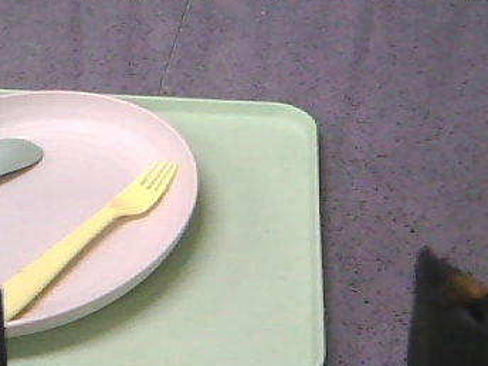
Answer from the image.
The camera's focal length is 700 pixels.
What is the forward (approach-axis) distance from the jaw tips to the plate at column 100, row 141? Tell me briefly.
Looks like 37.2 centimeters.
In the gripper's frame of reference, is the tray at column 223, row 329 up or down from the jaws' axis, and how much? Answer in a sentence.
In the gripper frame, the vertical correction needed to align with the tray at column 223, row 329 is 15.6 centimeters down.
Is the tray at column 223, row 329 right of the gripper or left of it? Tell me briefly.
Confirmed: right.
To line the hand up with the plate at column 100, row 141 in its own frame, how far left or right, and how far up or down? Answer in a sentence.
The in-plane displacement from the gripper axis to the plate at column 100, row 141 amounts to 7.0 centimeters to the left and 11.2 centimeters down.
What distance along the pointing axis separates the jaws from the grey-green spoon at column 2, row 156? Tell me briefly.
33.8 centimeters from the fingertips.
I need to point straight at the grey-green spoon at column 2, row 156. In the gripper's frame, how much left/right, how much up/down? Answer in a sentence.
You'd move 13.1 centimeters to the left and 11.0 centimeters down.
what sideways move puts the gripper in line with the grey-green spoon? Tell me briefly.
Something like 13.1 centimeters to the left.
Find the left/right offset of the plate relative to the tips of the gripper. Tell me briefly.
Probably 7.0 centimeters to the left.
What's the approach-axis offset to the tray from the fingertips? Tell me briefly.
21.1 centimeters ahead.
